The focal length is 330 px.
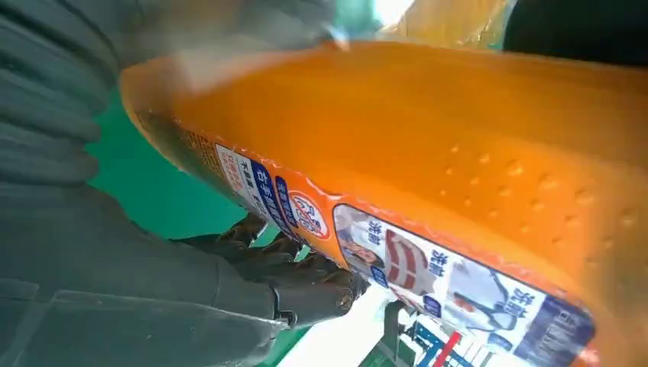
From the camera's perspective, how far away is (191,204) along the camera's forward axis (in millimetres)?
330

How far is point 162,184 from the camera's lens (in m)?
0.30

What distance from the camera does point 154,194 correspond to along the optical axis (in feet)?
0.97

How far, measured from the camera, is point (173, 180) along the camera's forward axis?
0.998 ft
